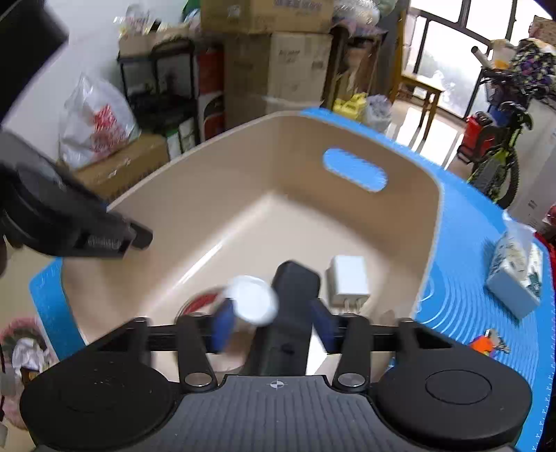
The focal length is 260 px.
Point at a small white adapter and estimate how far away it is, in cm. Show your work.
Position in the image: (348, 284)
Opposite edges: (328, 284), (367, 281)
Size in pixels = √((367 − 328)² + (284 − 281)²) = 39 px
Real size ≈ 3.9 cm
Distance = focal length × real size ÷ size in pixels = 260 × 3.9 ÷ 39 = 26.0 cm
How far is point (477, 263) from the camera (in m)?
0.303
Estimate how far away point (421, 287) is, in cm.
13.5
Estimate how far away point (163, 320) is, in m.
0.223
